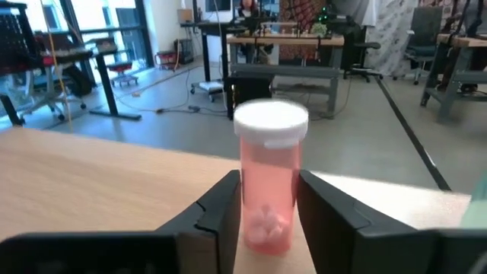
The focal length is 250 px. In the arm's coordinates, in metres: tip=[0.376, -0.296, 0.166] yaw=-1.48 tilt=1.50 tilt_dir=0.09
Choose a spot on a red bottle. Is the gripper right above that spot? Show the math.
Red bottle: at (270, 183)
Going straight down, the gripper lands at: (272, 178)
Offset right in the picture ≈ -0.002 m
Offset up in the picture ≈ -0.016 m
Picture right, in the arm's axes = (cos(yaw), sin(yaw)) = (cos(-1.48), sin(-1.48)) = (0.091, -0.996)
Picture up, in the arm's axes = (-sin(yaw), cos(yaw)) = (0.996, 0.091)
Move = offset right × picture right + offset up × picture up = -0.002 × (0.091, -0.996) + (-0.016) × (0.996, 0.091) = (-0.016, 0.001) m
New position = tip + move = (0.376, -0.296) + (-0.016, 0.001) = (0.360, -0.295) m
Distance to move = √((-0.016)² + 0.001²) = 0.016 m
Lined up (within 0.02 m)? 0.016 < 0.02, so yes
